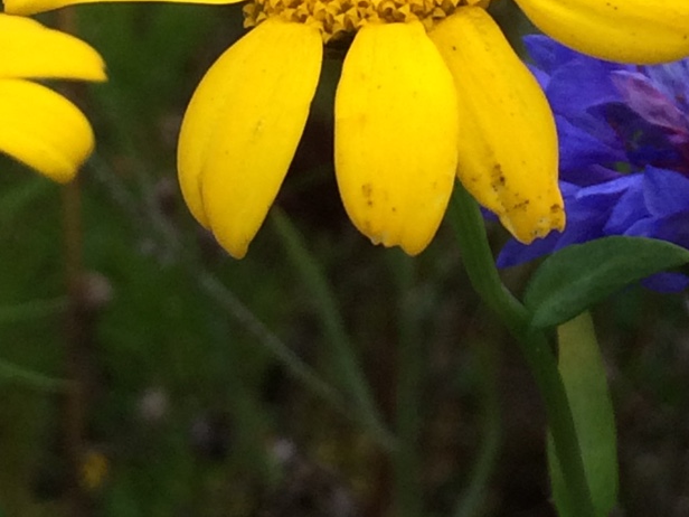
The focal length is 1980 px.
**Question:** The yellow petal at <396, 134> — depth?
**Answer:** 0.111 meters

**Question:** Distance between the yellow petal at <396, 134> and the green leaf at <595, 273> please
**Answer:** 0.016 meters

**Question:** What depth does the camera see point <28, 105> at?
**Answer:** 0.123 meters

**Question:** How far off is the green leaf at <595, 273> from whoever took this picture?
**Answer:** 0.118 meters

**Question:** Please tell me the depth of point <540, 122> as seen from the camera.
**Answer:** 0.115 meters

